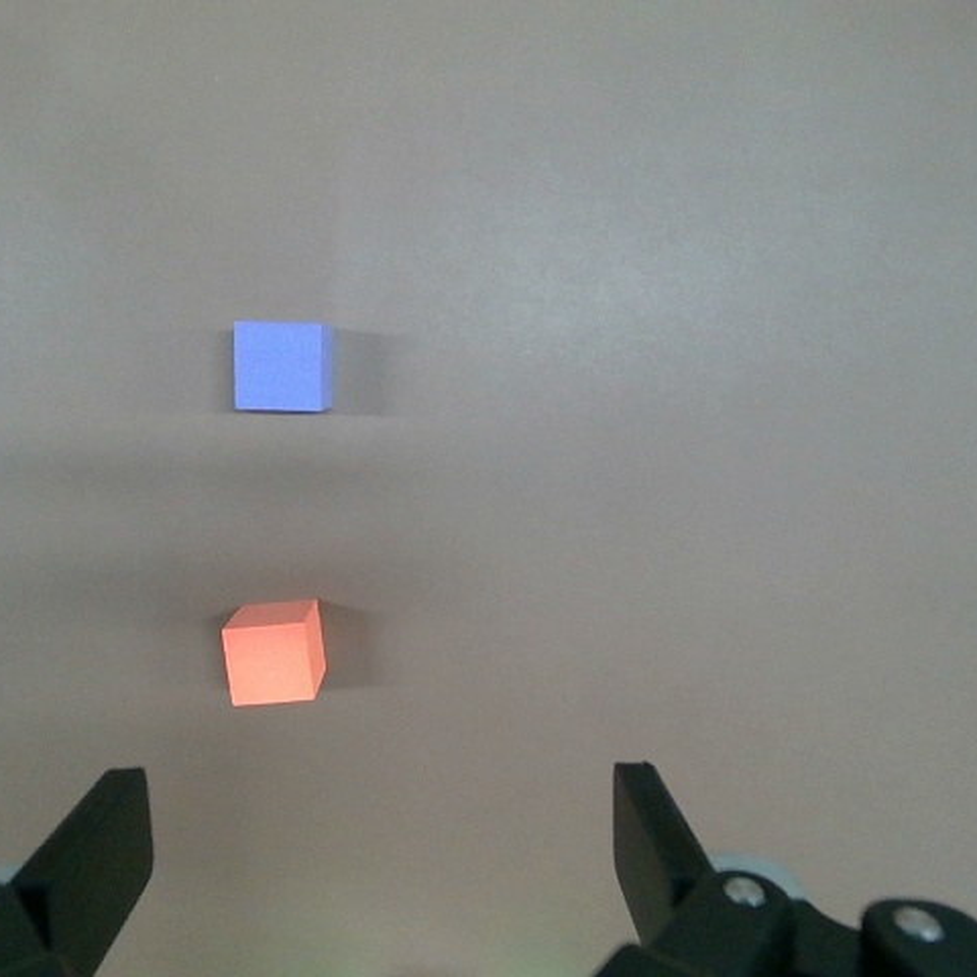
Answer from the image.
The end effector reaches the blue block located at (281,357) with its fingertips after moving 90 mm left, 107 mm up and 391 mm forward.
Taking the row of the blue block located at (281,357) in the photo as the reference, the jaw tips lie below it.
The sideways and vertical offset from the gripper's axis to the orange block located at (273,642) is 103 mm left and 98 mm down.
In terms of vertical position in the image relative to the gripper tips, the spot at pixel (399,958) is further down.
